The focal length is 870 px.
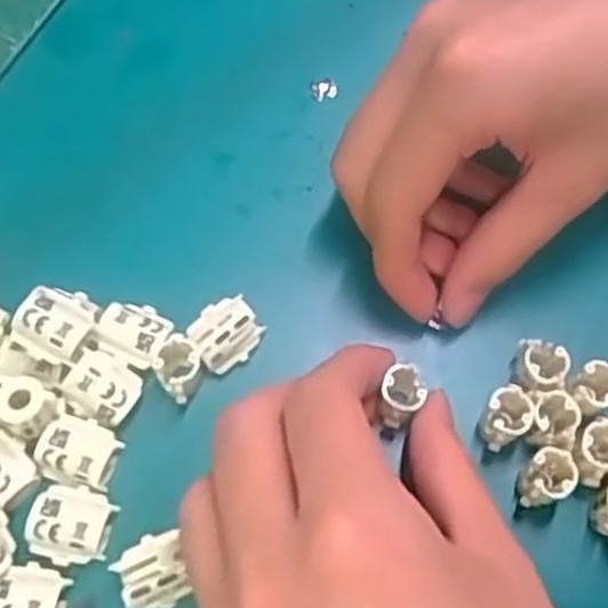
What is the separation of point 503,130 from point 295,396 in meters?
0.10

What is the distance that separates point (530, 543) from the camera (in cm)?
28.6

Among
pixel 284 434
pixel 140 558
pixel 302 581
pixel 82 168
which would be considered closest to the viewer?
pixel 302 581

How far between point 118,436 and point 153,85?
0.431 ft

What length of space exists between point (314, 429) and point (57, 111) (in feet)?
0.53

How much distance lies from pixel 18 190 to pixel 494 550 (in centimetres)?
19.5

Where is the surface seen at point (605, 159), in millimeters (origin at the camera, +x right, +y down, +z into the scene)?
(92, -44, 257)

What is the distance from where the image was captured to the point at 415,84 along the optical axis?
246mm

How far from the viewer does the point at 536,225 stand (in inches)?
10.66

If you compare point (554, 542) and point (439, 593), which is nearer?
point (439, 593)

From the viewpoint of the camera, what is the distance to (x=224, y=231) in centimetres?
31.8

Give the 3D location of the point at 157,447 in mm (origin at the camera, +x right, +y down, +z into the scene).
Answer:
(-44, 42, 286)

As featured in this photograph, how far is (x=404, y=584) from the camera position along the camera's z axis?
204 mm

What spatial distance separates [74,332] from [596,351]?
18.7 centimetres

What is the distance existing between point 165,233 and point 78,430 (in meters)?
0.07

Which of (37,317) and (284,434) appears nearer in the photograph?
(284,434)

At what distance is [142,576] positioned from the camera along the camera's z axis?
0.27m

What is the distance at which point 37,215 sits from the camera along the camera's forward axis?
0.31 m

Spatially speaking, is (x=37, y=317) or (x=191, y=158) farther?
(x=191, y=158)

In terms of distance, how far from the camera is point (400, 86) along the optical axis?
0.827 feet

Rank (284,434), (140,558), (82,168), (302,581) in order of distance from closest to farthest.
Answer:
(302,581), (284,434), (140,558), (82,168)

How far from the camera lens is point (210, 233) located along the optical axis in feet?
1.04

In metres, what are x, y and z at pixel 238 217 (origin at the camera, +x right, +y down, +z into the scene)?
(-0.024, -0.032, 0.318)
